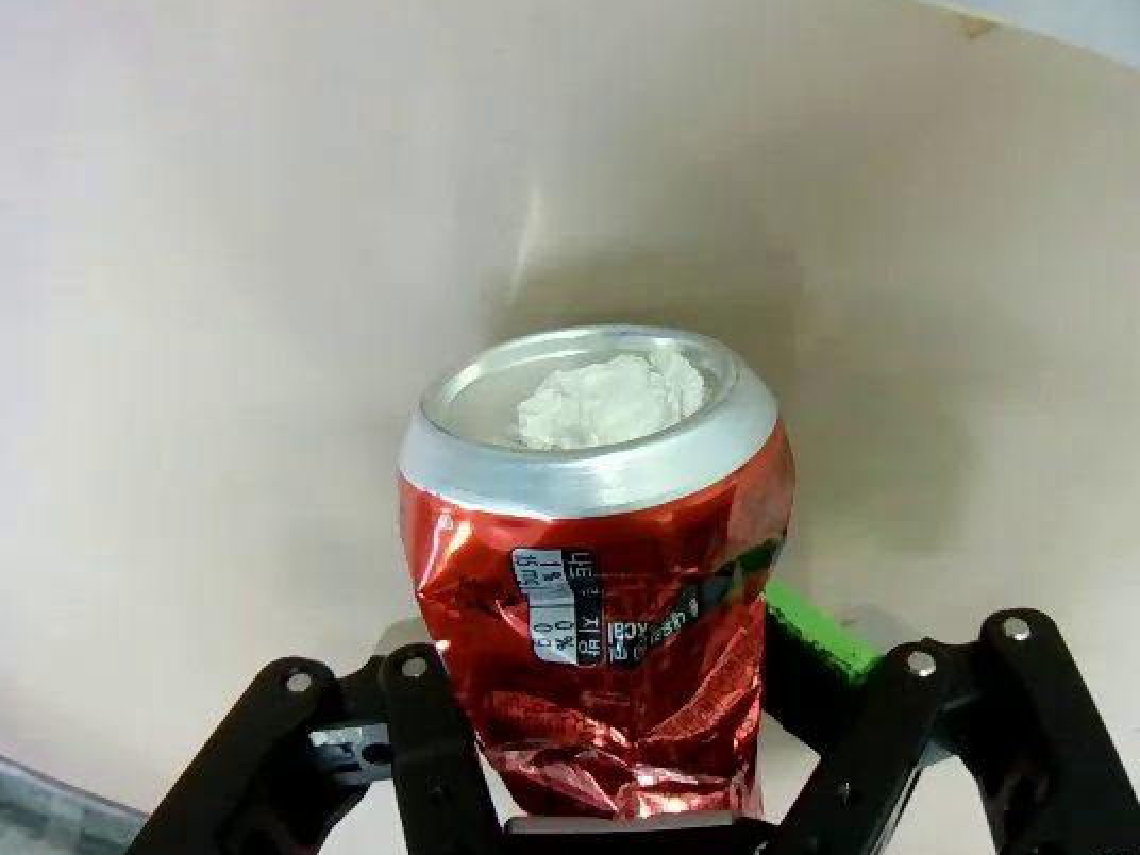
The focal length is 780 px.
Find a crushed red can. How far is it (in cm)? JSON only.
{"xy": [588, 579], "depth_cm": 8.6}
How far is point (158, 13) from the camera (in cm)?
10.2
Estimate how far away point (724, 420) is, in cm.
8.9
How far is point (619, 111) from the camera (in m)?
0.110
